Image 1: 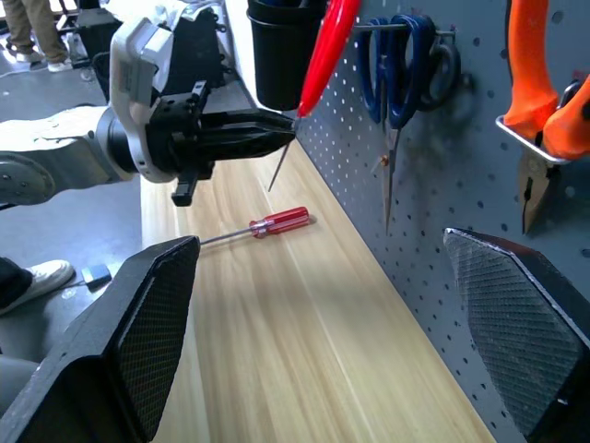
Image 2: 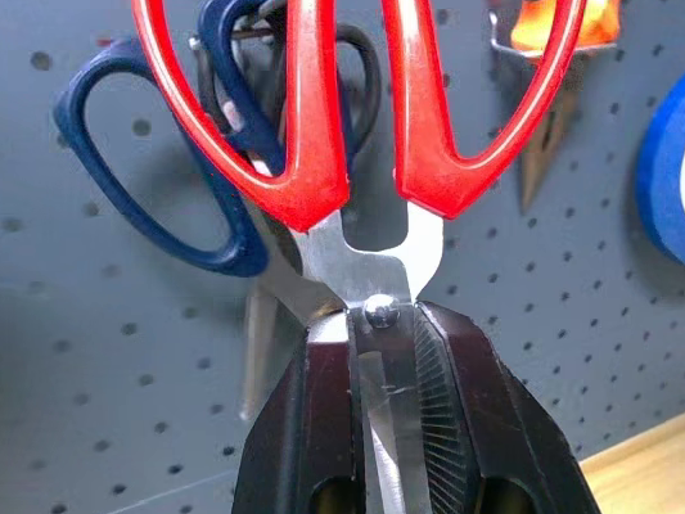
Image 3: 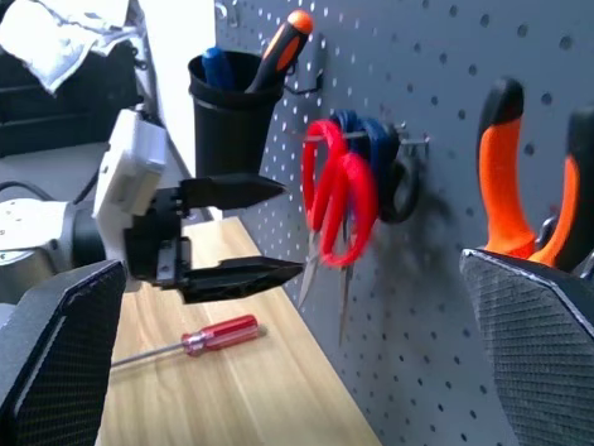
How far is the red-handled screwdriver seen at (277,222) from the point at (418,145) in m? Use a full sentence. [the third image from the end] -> The actual distance between the red-handled screwdriver seen at (277,222) and the point at (418,145) is close to 0.248 meters.
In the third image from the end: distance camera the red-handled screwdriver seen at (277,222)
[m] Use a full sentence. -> Relative to the camera, the red-handled screwdriver seen at (277,222) sits at a depth of 0.505 meters.
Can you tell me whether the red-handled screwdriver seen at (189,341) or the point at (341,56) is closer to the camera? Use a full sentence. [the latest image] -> Looking at the red-handled screwdriver seen at (189,341) and the point at (341,56), the camera sits closer to the point at (341,56).
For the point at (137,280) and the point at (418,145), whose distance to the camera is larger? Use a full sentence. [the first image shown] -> Between the point at (137,280) and the point at (418,145), the object deeper in the scene is the point at (418,145).
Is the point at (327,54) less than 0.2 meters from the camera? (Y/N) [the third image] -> N
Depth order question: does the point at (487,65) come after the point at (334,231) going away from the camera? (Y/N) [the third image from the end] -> N
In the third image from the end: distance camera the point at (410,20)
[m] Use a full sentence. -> Along the camera's viewing axis, the point at (410,20) is 0.239 meters out.
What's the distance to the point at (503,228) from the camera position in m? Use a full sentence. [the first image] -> The point at (503,228) has a depth from the camera of 0.237 meters.
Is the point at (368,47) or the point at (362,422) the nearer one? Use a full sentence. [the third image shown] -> When the point at (368,47) and the point at (362,422) are compared by distance to the camera, the closer is the point at (368,47).
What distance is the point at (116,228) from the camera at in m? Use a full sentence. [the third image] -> Relative to the camera, the point at (116,228) sits at a depth of 0.289 meters.
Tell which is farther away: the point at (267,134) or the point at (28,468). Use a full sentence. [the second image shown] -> Comparing the point at (267,134) with the point at (28,468), the object at greater depth is the point at (28,468).
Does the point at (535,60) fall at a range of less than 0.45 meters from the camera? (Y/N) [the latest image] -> Y
